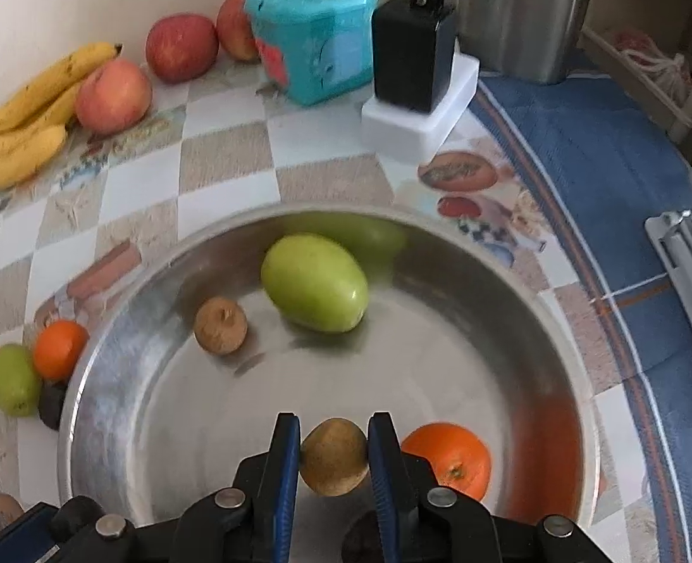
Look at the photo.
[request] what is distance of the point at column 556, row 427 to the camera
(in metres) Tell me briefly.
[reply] Roughly 0.136m from the viewpoint.
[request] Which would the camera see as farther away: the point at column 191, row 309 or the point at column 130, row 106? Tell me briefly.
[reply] The point at column 130, row 106.
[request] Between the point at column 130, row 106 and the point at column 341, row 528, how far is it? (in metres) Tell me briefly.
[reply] About 0.335m, straight-line.
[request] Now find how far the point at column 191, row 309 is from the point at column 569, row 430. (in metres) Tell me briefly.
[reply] ~0.183m
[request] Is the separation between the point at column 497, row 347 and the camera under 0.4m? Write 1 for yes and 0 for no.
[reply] 1
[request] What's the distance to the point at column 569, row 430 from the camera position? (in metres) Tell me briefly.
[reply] 0.129m or so.
